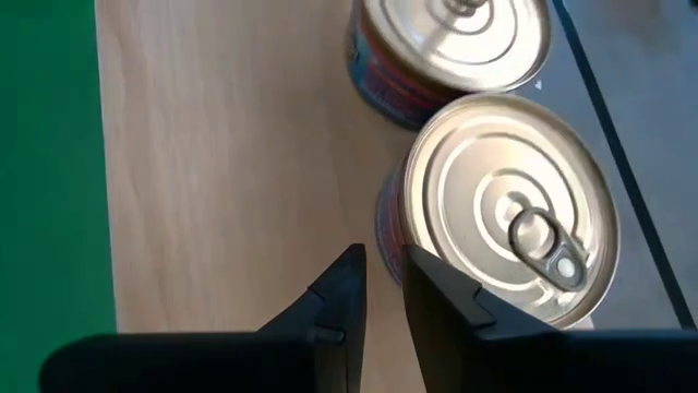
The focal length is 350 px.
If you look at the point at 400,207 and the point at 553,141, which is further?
the point at 553,141

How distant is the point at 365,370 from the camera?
0.139 metres

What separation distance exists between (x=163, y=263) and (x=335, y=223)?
67 mm

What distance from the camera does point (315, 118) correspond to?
16.0 cm

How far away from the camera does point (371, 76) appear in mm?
150

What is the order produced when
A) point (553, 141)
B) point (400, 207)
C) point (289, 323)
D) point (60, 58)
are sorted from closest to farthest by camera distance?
point (289, 323) → point (400, 207) → point (553, 141) → point (60, 58)

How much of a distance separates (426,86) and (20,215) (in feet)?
0.617

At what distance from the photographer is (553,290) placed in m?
0.124

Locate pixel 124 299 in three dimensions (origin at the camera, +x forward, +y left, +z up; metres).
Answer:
(0.124, 0.081, -0.036)

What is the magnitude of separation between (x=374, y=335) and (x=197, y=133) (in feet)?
0.360

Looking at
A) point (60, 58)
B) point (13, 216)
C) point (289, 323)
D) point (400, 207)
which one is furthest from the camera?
point (60, 58)

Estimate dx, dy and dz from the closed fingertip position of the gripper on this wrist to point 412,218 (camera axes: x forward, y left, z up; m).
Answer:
(0.006, -0.008, 0.012)

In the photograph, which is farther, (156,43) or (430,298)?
(156,43)

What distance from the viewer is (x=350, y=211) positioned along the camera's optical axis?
15.4 cm

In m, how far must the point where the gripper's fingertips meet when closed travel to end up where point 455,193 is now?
0.034

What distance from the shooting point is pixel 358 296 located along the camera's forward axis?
2.97 inches

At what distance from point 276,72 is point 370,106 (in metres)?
0.046

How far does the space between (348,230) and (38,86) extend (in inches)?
6.77

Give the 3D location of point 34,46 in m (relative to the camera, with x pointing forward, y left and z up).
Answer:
(0.180, 0.164, 0.077)

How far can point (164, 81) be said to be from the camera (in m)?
0.147

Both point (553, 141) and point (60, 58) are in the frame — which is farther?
point (60, 58)

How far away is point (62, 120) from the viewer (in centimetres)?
17.4

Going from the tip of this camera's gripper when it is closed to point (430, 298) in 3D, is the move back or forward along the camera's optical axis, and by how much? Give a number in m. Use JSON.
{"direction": "back", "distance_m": 0.031}

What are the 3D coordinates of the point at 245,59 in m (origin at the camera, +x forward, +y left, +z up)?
(0.159, 0.049, 0.062)

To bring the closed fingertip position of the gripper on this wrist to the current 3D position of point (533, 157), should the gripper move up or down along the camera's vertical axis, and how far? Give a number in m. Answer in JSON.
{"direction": "up", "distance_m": 0.034}

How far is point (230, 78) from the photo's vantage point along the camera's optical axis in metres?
0.155

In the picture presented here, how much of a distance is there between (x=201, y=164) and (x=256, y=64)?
0.053 m
